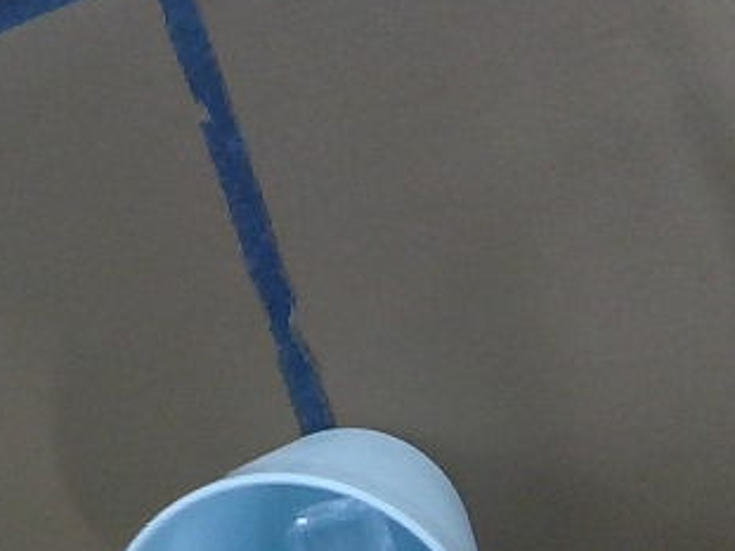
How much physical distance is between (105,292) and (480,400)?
0.101 meters

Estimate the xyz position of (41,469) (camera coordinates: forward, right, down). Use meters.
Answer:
(0.293, -0.089, 0.053)

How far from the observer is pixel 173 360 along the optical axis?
284 mm

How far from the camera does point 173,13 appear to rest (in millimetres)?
275

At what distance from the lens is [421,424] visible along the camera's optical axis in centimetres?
27.6

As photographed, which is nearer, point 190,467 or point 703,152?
point 703,152

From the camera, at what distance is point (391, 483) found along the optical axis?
215 mm

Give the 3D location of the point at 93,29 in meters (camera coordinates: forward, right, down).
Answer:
(0.279, -0.072, -0.064)

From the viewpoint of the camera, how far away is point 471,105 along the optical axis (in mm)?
267

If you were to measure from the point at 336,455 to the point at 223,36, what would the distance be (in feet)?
0.365

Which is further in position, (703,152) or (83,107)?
(83,107)

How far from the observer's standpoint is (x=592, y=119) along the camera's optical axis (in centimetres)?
26.3

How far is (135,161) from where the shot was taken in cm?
28.1

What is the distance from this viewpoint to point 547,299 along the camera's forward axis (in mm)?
269

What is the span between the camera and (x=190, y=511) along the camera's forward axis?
0.676 ft

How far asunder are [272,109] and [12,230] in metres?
0.079

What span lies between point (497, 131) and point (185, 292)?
0.292ft

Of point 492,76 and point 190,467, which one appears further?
point 190,467

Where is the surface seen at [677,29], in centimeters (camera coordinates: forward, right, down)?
(25.9, 7.1, -5.7)
